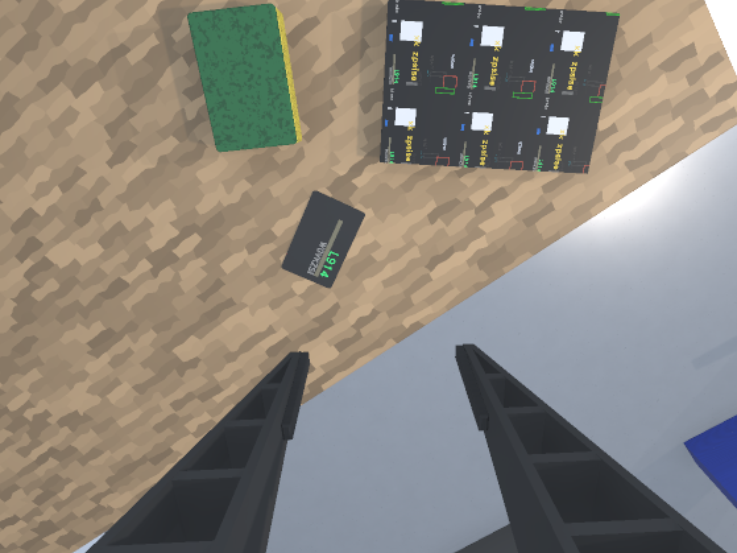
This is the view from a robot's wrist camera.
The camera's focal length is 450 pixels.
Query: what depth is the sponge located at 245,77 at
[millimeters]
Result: About 353mm.
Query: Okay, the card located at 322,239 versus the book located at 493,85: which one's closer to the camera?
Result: The book is closer.
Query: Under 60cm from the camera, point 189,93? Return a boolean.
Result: true
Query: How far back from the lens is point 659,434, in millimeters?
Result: Around 1422mm.
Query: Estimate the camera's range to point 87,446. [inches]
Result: Around 20.8in.
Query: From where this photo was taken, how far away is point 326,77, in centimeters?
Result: Its depth is about 38.2cm.
